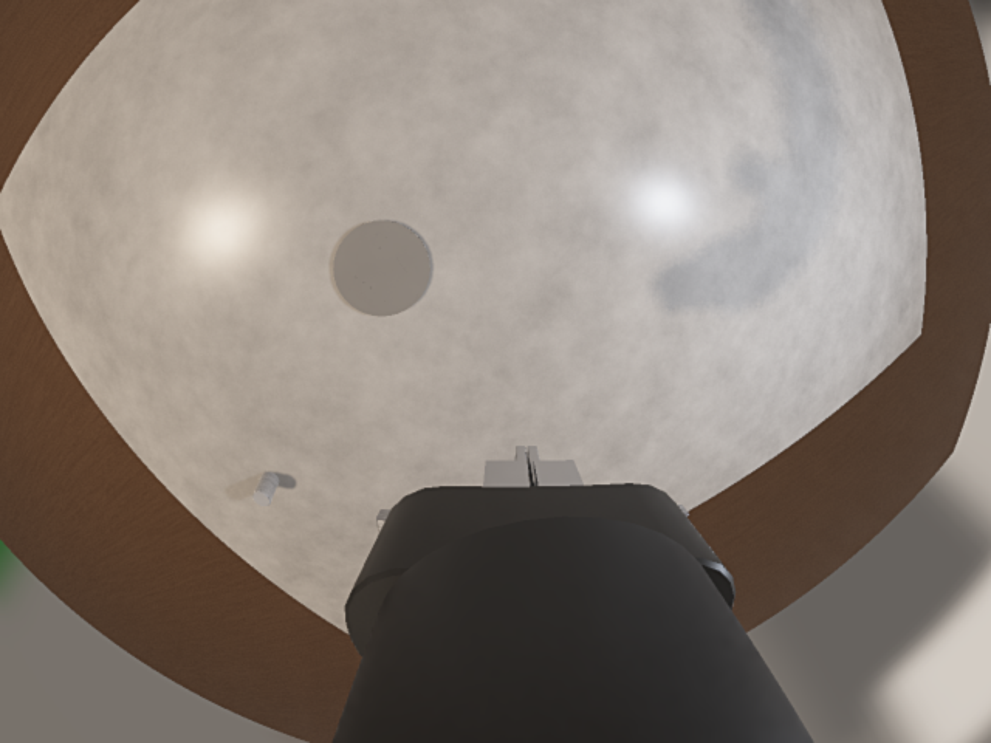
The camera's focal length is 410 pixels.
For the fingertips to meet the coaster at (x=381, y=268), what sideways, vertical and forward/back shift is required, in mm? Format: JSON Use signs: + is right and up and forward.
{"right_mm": -114, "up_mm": 94, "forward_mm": 196}
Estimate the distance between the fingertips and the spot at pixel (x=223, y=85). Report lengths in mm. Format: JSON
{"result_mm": 395}
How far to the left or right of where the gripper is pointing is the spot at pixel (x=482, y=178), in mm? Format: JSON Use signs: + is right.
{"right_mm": -26}
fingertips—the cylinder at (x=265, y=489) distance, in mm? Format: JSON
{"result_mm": 368}
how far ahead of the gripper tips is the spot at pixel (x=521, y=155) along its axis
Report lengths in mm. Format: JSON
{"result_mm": 192}
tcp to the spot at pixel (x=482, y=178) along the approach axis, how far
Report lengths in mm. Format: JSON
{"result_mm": 193}
